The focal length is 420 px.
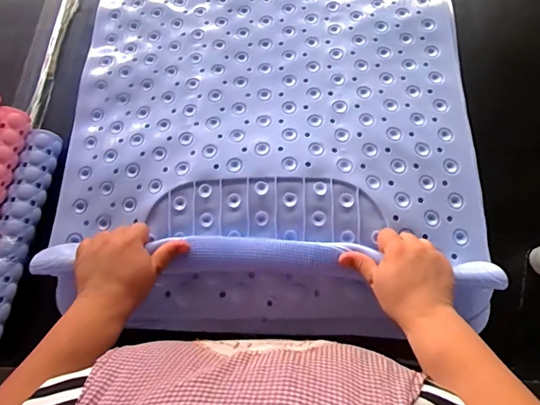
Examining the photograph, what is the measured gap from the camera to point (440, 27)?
0.65 m

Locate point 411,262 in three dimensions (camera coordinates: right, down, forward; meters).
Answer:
(0.161, 0.068, 0.472)

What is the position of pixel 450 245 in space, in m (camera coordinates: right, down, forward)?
(0.240, 0.056, 0.551)

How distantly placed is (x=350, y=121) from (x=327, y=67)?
0.343ft

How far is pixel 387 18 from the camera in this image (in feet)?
2.16

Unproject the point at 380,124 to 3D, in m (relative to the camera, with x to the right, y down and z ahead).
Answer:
(0.161, -0.113, 0.596)

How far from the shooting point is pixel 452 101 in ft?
2.00

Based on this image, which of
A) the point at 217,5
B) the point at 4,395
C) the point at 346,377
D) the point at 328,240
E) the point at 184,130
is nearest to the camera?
the point at 346,377

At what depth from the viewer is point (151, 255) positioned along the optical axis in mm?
536

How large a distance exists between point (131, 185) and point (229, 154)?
0.15 meters

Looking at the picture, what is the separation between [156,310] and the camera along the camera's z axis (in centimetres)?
57.3

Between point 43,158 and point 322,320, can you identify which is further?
point 43,158

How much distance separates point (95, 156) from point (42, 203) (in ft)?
0.37

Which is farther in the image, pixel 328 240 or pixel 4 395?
pixel 328 240

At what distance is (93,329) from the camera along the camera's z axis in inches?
18.89

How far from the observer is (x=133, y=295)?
19.73 inches

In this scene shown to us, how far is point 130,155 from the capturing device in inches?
24.09

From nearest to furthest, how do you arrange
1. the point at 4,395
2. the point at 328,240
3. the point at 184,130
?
the point at 4,395 → the point at 328,240 → the point at 184,130

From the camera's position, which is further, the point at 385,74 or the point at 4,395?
the point at 385,74

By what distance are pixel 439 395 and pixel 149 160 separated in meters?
0.46

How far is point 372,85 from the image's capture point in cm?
62.3

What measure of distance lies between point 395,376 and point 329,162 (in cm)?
30.9

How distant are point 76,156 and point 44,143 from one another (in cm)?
7.0
